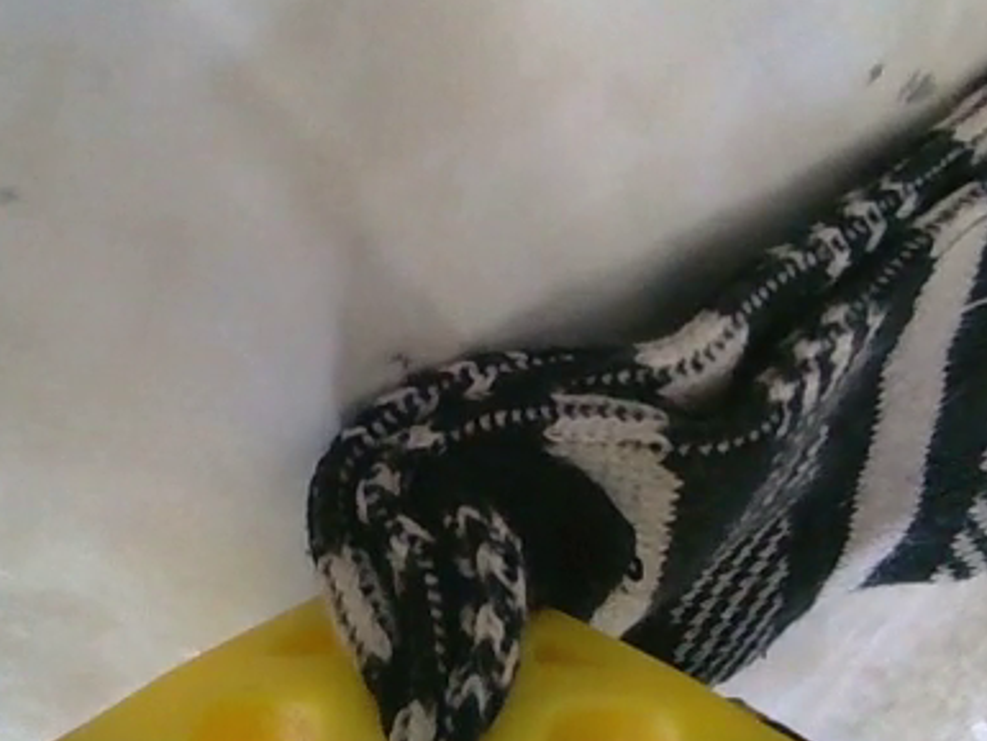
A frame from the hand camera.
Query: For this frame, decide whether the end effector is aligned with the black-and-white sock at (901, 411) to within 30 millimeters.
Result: nope
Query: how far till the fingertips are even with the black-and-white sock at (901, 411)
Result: ~2.9 centimeters
